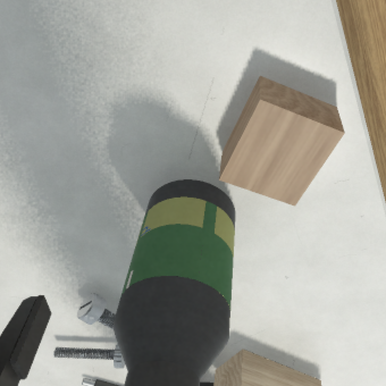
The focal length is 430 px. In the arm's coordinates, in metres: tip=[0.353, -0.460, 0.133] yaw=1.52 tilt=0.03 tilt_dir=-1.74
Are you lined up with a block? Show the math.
Block: pixel (279, 142)
Where the gripper would land: (243, 90)
Gap right in the image ≈ 0.018 m
Gap up in the image ≈ -0.013 m
Image right, in the arm's axes = (cos(yaw), sin(yaw)) = (cos(1.52), sin(1.52)) = (0.051, 0.999)
Image up, in the arm's axes = (-sin(yaw), cos(yaw)) = (-0.999, 0.051)
Move = gap right * image right + gap up * image up = 0.018 * (0.051, 0.999) + (-0.013) * (-0.999, 0.051) = (0.014, 0.017) m
Goal = tip + move = (0.353, -0.460) + (0.014, 0.017) = (0.367, -0.443) m
Distance to move = sqrt(0.014^2 + 0.017^2) = 0.022 m
Lined up (within 0.02 m)? 0.022 >= 0.02, so no
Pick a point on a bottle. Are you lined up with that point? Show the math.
Bottle: pixel (175, 303)
Where the gripper would land: (243, 90)
Gap right in the image ≈ -0.024 m
Gap up in the image ≈ -0.057 m
Image right, in the arm's axes = (cos(yaw), sin(yaw)) = (cos(1.52), sin(1.52)) = (0.051, 0.999)
Image up, in the arm's axes = (-sin(yaw), cos(yaw)) = (-0.999, 0.051)
Move = gap right * image right + gap up * image up = -0.024 * (0.051, 0.999) + (-0.057) * (-0.999, 0.051) = (0.056, -0.027) m
Goal = tip + move = (0.353, -0.460) + (0.056, -0.027) = (0.409, -0.487) m
Distance to move = sqrt(0.056^2 + (-0.027)^2) = 0.062 m
Lined up (within 0.02 m)? 0.062 >= 0.02, so no
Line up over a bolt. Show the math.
Bolt: pixel (95, 311)
Where the gripper would land: (243, 90)
Gap right in the image ≈ -0.095 m
Gap up in the image ≈ -0.160 m
Image right, in the arm's axes = (cos(yaw), sin(yaw)) = (cos(1.52), sin(1.52)) = (0.051, 0.999)
Image up, in the arm's axes = (-sin(yaw), cos(yaw)) = (-0.999, 0.051)
Move = gap right * image right + gap up * image up = -0.095 * (0.051, 0.999) + (-0.160) * (-0.999, 0.051) = (0.155, -0.103) m
Goal = tip + move = (0.353, -0.460) + (0.155, -0.103) = (0.508, -0.563) m
Distance to move = sqrt(0.155^2 + (-0.103)^2) = 0.186 m
Already lined up (within 0.02 m)? 0.186 >= 0.02, so no
